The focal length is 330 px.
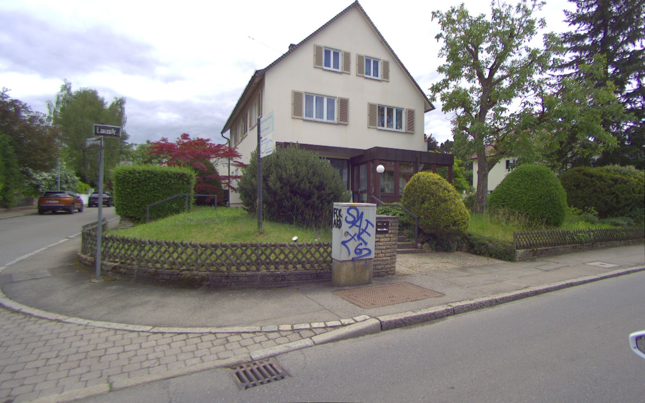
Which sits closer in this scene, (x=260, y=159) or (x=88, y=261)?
(x=88, y=261)

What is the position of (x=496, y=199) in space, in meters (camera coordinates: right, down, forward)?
(6.30, -0.14, 12.13)

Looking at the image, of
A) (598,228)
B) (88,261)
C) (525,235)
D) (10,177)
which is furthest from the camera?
(10,177)

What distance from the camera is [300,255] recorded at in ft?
21.0

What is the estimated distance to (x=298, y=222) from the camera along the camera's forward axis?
342 inches

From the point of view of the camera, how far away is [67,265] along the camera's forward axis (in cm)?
660

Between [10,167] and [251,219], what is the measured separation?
2231cm

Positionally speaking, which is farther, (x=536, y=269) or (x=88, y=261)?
(x=536, y=269)

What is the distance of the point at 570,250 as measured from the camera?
10.2m

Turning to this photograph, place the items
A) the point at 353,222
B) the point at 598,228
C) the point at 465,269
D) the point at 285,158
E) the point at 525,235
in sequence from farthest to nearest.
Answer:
1. the point at 598,228
2. the point at 525,235
3. the point at 285,158
4. the point at 465,269
5. the point at 353,222

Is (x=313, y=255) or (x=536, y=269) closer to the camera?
(x=313, y=255)

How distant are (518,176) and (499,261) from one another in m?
5.15

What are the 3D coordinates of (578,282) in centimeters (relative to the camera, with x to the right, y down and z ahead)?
(508, 152, 663)

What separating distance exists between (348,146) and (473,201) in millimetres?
6976

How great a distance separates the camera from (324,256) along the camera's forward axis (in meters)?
6.25

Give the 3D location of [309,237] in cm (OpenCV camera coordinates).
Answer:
(-35, 71, 727)

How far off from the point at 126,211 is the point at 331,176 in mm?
9166

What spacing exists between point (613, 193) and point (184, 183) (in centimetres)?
1874

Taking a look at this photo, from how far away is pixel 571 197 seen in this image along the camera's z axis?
51.5 ft

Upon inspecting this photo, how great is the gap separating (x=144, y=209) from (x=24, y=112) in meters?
19.3

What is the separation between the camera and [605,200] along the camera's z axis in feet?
49.0

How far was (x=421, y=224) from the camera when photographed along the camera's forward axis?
9880mm

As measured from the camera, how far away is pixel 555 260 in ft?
28.2
